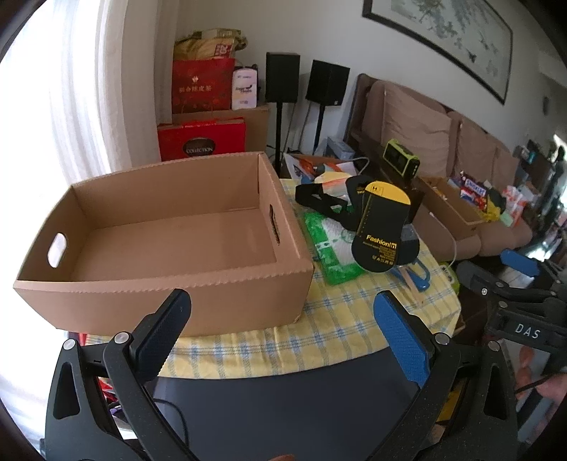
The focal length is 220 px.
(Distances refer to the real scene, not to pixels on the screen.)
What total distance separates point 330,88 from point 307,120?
27.4 cm

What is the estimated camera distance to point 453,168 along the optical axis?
1.130 metres

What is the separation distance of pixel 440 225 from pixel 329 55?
3.330 feet

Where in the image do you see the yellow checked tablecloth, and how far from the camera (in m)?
(337, 319), 0.261 m

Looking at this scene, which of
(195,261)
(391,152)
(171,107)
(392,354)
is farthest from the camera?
(391,152)

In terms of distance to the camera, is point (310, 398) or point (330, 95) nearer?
point (310, 398)

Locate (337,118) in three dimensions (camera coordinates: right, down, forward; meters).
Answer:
(0.341, -0.660, 1.170)

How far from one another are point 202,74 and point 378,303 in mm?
811

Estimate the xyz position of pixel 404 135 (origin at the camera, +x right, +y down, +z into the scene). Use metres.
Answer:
(0.625, -0.472, 0.911)

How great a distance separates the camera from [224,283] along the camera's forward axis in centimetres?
15.9

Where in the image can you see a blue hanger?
(414, 275)

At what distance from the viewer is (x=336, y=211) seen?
368mm

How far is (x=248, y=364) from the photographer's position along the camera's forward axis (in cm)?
20.8

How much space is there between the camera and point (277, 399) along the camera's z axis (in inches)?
7.22

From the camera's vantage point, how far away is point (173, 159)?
25.91 inches

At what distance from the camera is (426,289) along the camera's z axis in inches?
11.94

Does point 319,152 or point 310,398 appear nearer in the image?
point 310,398

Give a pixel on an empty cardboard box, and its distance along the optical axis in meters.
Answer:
[170,241], 0.328 meters

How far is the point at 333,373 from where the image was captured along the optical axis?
20.9 cm

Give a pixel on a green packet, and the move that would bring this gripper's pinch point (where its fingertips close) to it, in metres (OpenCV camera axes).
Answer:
[329, 244], offset (0.076, -0.010, 0.208)

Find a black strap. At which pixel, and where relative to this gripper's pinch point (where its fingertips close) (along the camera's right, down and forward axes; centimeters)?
[319,200], offset (6.8, -8.5, 25.6)

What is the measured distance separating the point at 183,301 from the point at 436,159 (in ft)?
4.531
